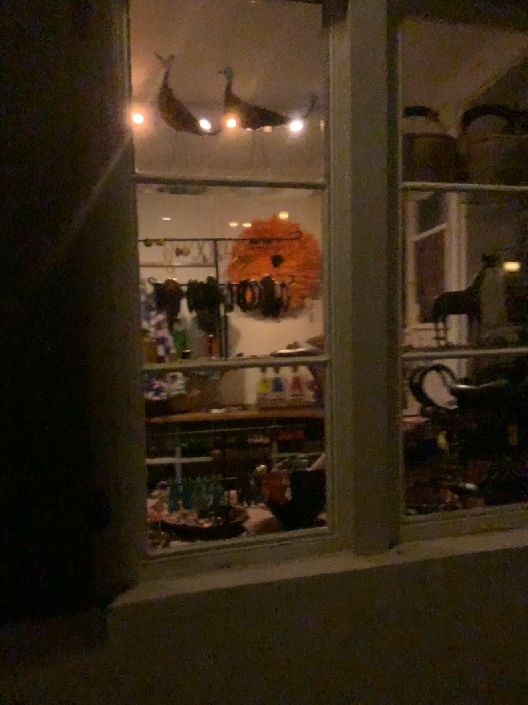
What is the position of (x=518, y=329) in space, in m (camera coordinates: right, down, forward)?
(0.86, -0.08, 2.18)

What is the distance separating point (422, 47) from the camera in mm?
2676

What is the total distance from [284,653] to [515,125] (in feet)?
5.50

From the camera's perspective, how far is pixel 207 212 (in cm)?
463

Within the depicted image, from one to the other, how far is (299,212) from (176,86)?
6.03 feet

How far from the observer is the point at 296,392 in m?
4.60

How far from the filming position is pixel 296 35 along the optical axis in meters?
2.53

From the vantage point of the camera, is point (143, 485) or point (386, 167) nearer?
point (143, 485)

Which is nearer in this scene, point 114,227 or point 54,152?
point 54,152

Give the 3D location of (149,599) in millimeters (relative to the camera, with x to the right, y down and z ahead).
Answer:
(-273, 590, 1542)

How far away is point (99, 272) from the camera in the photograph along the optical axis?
1.48 meters

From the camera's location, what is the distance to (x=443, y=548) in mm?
1769

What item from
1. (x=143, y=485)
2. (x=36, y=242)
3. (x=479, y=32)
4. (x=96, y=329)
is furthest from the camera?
(x=479, y=32)

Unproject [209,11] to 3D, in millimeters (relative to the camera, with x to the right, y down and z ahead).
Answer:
(-197, -1239, 2338)

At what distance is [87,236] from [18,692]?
1040mm

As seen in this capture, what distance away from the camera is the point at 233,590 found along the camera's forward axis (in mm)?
1599

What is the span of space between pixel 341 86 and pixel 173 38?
43.9 inches

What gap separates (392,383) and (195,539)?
683 millimetres

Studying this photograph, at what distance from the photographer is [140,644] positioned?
1531 millimetres

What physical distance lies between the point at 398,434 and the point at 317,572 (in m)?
0.45

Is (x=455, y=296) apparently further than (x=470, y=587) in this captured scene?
Yes

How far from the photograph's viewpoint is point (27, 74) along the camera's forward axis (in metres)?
1.35

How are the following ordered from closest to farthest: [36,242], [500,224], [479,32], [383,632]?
[36,242]
[383,632]
[479,32]
[500,224]
